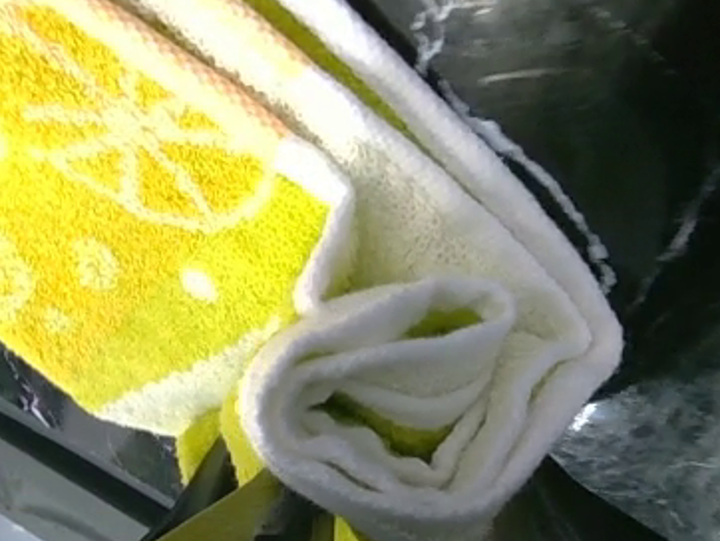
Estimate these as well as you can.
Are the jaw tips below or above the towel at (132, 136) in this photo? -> The jaw tips appear below the towel at (132, 136) in the photo.
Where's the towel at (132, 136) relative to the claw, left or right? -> Horizontally, the towel is offset from the gripper to the left.
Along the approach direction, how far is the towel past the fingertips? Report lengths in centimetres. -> The approach depth from the fingertips to the towel is about 1.9 cm.
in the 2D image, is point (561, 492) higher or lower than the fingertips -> In the 2D image, point (561, 492) appears lower than the fingertips.
